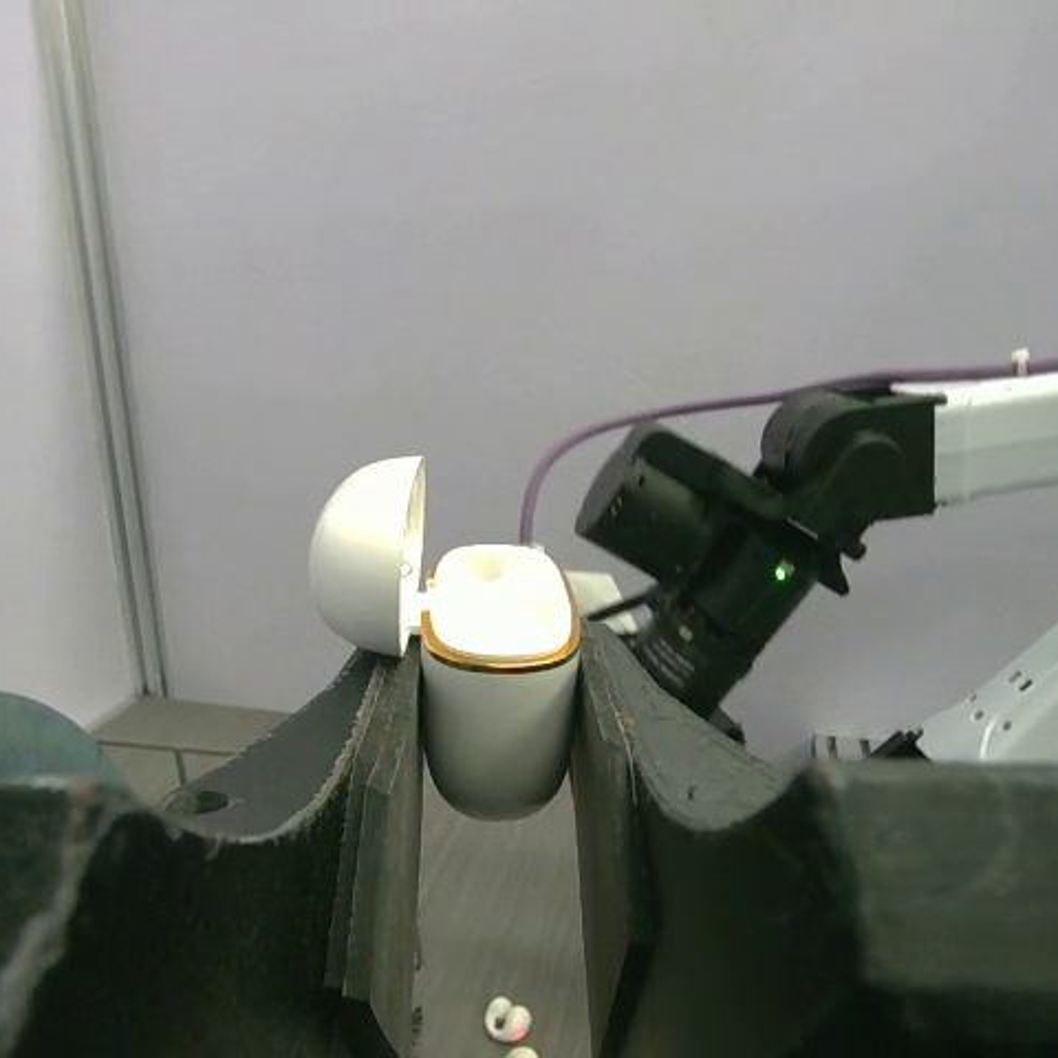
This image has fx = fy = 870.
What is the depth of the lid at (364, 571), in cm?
12.8
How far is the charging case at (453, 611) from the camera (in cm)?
12.6
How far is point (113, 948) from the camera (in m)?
0.036
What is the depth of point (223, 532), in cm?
92.3
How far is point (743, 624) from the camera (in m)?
0.424
